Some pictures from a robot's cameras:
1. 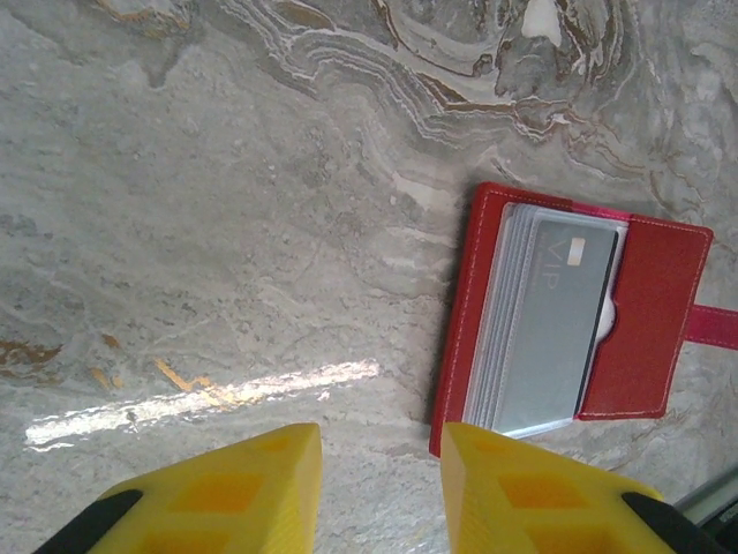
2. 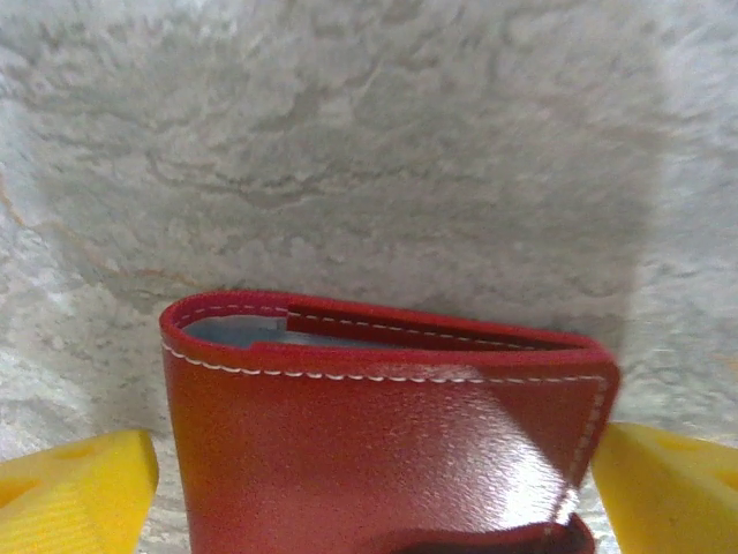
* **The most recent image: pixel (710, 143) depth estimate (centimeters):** 6.7
